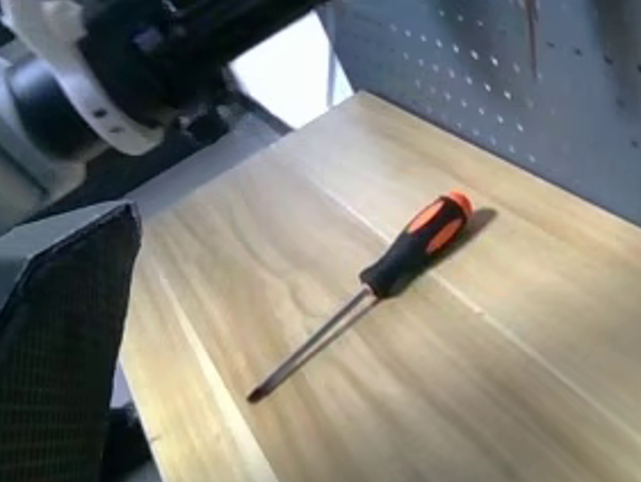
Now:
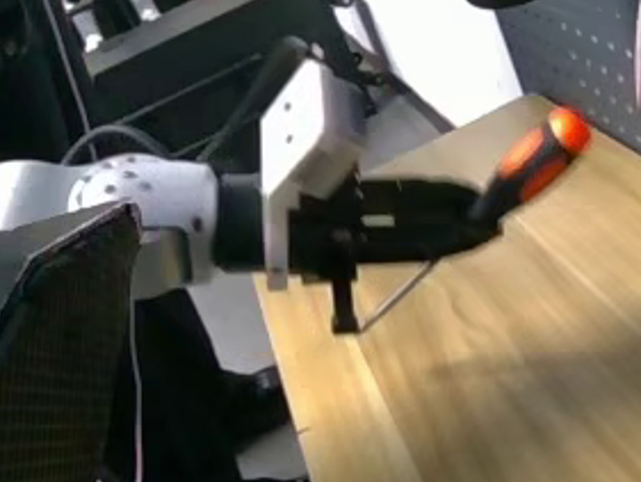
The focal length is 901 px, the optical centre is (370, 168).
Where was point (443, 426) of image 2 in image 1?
[290, 414]
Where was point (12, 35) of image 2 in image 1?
out of view
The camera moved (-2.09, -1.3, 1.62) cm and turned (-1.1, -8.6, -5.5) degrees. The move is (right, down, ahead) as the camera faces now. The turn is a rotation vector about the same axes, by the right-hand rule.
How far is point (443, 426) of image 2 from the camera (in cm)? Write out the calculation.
Same point in image 1: (290, 414)
Lens distortion: small
Without the rotation = (290, 414) rotated by (1.1, 8.6, 5.5) degrees = (403, 392)
Disparity in x = 403 - 443 = -40 px
Pixels from centre = 403 - 370 = 33 px
Depth = (focal length * move right - pixels from centre * move ahead) / disparity = (901 * (-2.09) - 33 * 1.62) / (-40) = (-1883.09 - 53.46) / (-40) = -1936.55 / (-40) = 48.4 cm
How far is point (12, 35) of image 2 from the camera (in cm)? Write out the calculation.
Same point in image 1: out of view, so can't triangulate
Depth by eye ~ 94.1 cm
